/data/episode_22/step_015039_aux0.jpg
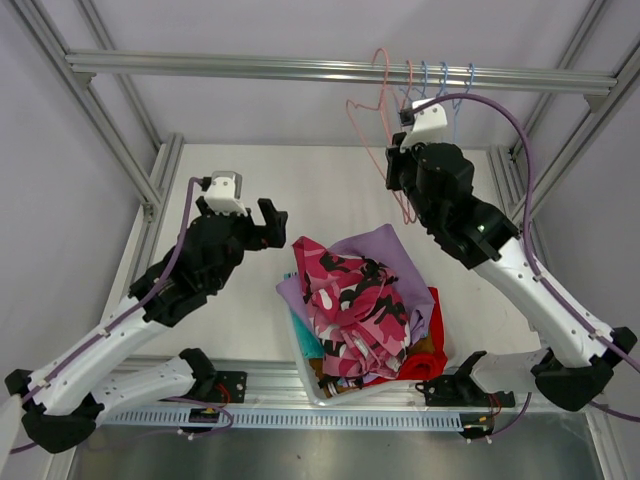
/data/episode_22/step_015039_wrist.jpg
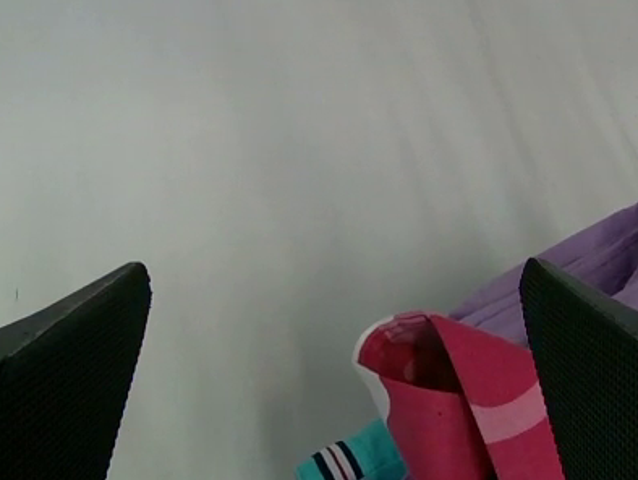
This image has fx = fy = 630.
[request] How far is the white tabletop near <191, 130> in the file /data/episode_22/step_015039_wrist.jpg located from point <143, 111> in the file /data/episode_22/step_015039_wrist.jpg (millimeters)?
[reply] 45
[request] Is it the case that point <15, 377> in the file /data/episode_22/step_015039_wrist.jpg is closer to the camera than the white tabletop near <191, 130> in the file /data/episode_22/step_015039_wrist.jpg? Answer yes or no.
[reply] yes
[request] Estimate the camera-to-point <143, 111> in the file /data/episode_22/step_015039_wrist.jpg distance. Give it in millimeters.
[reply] 540
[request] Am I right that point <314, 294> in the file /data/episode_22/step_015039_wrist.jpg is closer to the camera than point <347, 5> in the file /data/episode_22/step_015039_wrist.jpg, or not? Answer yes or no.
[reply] yes
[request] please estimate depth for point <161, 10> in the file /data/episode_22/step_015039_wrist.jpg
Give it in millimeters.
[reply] 588
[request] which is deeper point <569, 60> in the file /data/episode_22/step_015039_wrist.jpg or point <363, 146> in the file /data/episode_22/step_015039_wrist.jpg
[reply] point <569, 60> in the file /data/episode_22/step_015039_wrist.jpg
